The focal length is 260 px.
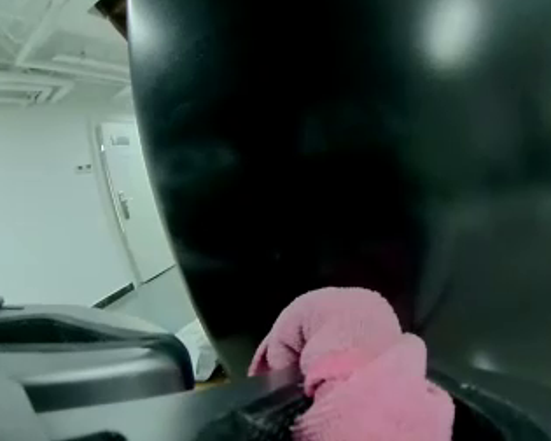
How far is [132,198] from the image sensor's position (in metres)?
3.53

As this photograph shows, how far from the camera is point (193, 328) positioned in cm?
55.8

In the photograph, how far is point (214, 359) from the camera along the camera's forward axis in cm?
47.2

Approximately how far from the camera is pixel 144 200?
3.68 meters

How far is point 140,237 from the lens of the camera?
356.8cm

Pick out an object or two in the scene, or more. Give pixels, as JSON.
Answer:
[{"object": "bunched pink cloth", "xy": [354, 410]}]
